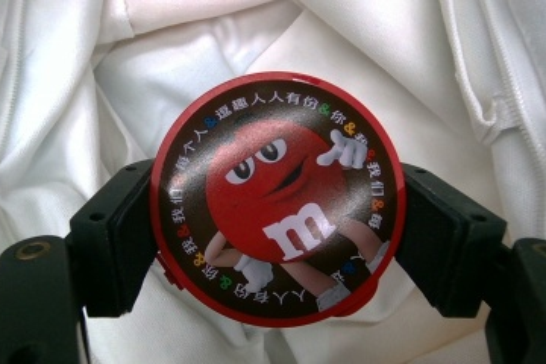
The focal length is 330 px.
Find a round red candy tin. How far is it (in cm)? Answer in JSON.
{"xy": [278, 185], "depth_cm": 7.0}
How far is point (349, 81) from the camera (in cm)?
17.9
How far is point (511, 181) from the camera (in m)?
0.116
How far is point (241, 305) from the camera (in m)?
0.070
